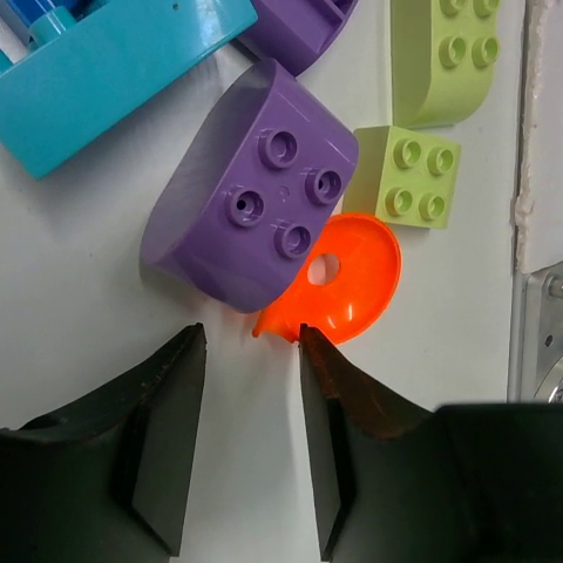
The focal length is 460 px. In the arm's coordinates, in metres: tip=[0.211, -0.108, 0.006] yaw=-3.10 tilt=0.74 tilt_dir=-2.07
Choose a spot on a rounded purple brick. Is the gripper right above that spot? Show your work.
Rounded purple brick: pixel (250, 199)
Spot straight below the gripper: (239, 329)
Error right in the image ≈ -0.011 m, after correcting for the viewing angle (in raw pixels, the point is right of the landing spot)
Error up in the image ≈ 0.047 m
Image right, in the arm's axes = (cos(yaw), sin(yaw)) = (cos(-3.10), sin(-3.10)) = (-0.999, -0.042)
Image up, in the arm's axes = (-sin(yaw), cos(yaw)) = (0.042, -0.999)
Move = error right × image right + error up × image up = -0.011 × (-0.999, -0.042) + 0.047 × (0.042, -0.999) = (0.013, -0.046) m
New position = tip + move = (0.211, -0.108) + (0.013, -0.046) = (0.224, -0.154) m
Length of the move = √(0.013² + (-0.046)²) = 0.048 m
Lined up (within 0.02 m)? 0.048 ≥ 0.02, so no
